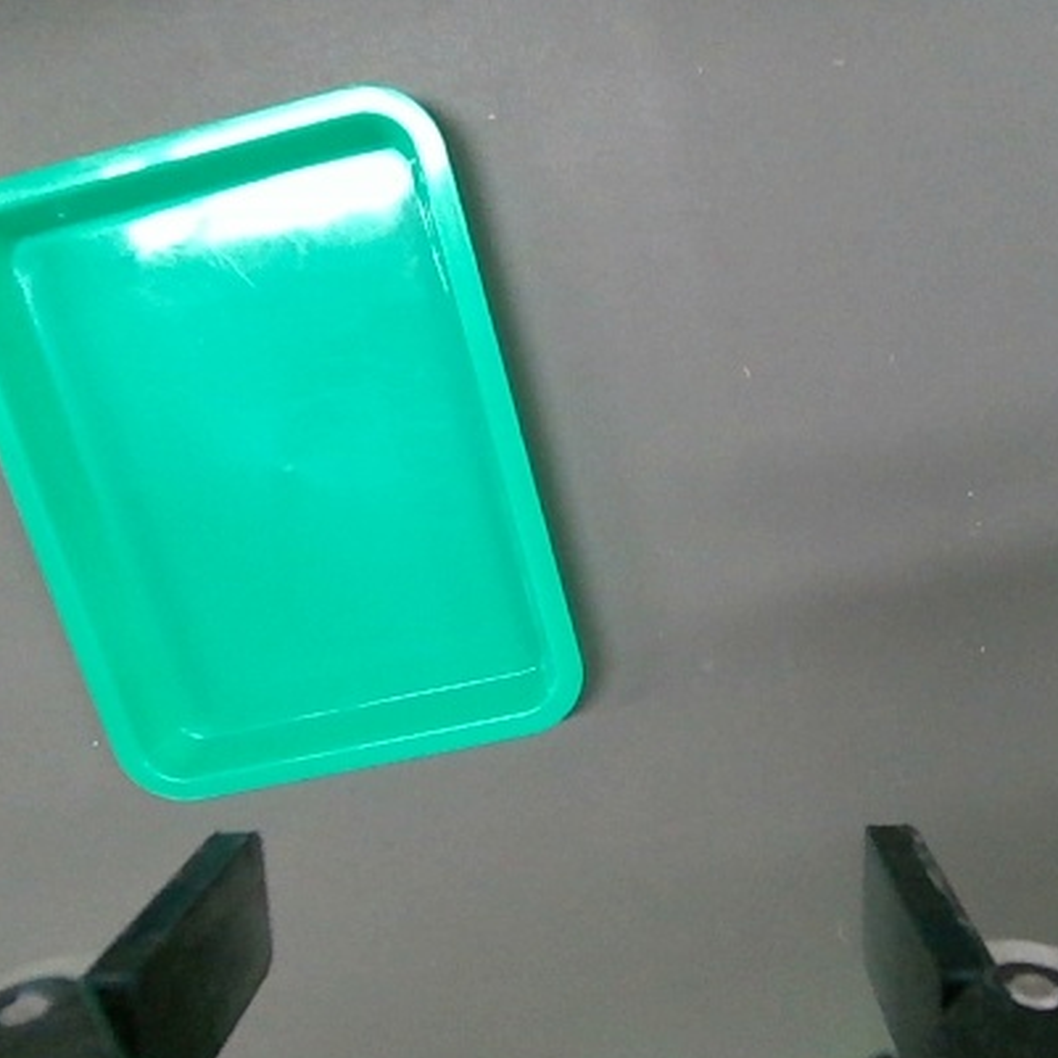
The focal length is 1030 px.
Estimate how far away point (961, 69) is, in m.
0.48
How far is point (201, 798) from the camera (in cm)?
56.5
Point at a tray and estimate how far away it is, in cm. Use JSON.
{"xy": [222, 333], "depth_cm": 52.6}
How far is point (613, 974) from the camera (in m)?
0.61
